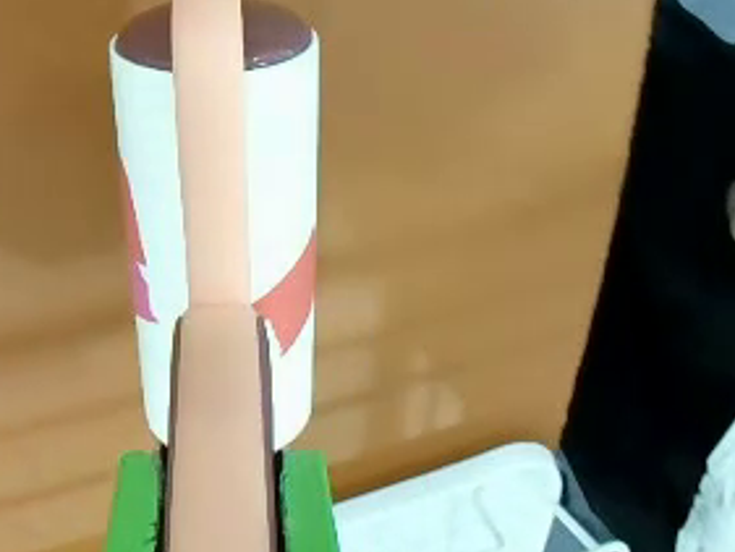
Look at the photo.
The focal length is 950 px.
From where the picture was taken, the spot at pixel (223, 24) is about 5 in away.
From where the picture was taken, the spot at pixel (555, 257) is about 14 in away.
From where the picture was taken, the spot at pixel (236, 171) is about 6 in away.
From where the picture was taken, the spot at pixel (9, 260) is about 10 in away.
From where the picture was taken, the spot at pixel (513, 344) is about 14 in away.
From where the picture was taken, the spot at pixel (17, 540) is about 12 in away.
